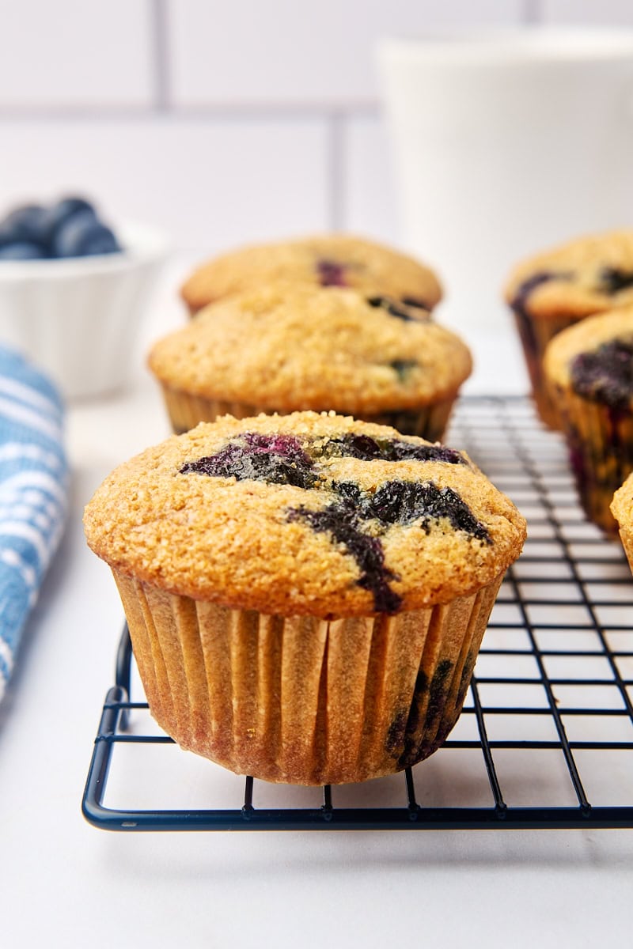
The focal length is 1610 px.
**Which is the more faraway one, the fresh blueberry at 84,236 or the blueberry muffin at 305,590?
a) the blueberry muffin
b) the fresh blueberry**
b)

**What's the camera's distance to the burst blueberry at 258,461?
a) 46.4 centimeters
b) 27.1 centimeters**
b)

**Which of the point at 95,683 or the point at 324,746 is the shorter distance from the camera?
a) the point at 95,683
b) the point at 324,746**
b)

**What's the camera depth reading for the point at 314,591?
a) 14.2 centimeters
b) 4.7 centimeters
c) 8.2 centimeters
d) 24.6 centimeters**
d)

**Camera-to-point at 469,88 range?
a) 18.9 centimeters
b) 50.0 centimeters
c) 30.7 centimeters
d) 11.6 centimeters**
b)

